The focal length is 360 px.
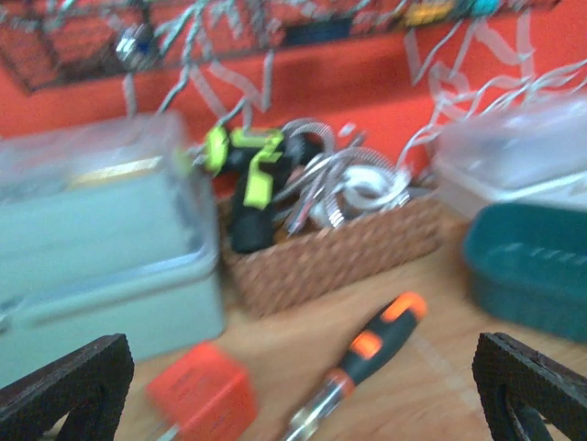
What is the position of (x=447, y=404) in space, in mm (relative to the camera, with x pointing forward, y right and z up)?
(290, 121, -147)

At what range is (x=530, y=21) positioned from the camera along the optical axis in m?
0.54

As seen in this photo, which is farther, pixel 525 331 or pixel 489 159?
pixel 489 159

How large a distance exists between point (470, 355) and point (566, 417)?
0.986 ft

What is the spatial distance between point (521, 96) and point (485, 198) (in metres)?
0.27

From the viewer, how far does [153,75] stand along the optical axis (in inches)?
18.47

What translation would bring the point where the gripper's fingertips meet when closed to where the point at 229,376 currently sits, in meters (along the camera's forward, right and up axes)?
(0.178, -0.055, -0.082)

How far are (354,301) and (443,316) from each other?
3.77 inches

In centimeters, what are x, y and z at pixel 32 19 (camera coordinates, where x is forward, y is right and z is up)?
(39.5, -29.8, 22.9)

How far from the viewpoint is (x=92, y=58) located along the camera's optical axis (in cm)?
33.8

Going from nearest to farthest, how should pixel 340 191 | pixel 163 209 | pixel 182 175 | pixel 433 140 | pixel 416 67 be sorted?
pixel 163 209, pixel 182 175, pixel 340 191, pixel 416 67, pixel 433 140

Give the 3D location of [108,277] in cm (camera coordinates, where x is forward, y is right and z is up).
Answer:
(30.9, -16.6, -4.6)

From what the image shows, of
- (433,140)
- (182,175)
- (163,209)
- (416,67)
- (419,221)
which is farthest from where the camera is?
(433,140)

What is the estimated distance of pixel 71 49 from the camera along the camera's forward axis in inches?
17.05

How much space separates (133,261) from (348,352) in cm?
20.6

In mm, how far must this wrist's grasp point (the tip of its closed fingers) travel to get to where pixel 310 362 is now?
270

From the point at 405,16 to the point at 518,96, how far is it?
0.34m

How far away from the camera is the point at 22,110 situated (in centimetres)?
44.9

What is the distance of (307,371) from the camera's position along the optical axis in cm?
33.7

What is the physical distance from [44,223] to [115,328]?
115mm

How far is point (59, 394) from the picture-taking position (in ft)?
0.23

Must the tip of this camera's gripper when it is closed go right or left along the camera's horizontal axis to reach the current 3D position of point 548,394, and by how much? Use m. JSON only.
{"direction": "right", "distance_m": 0.046}

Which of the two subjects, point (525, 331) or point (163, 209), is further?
point (525, 331)

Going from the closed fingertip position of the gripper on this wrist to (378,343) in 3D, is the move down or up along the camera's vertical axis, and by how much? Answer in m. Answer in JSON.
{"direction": "down", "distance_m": 0.070}

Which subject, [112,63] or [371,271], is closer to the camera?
[112,63]

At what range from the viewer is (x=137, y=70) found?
347 millimetres

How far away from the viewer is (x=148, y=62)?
14.00 inches
